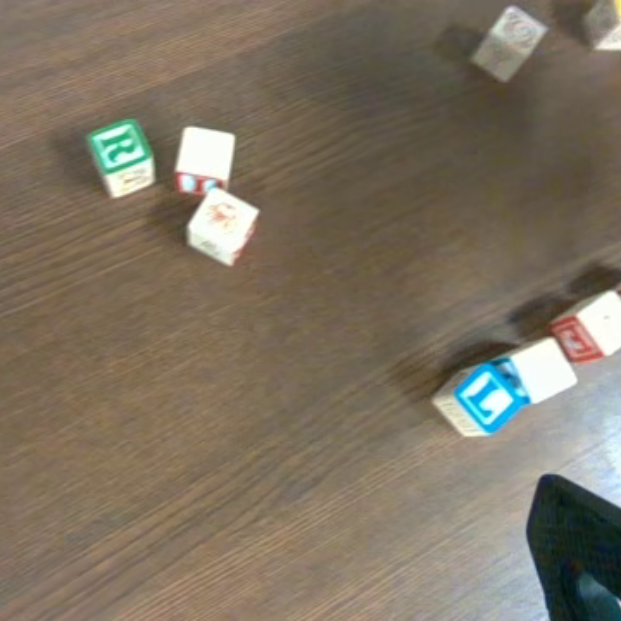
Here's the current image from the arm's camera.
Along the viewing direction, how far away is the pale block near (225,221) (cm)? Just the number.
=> 32.4
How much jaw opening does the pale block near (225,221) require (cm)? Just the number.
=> 3.4
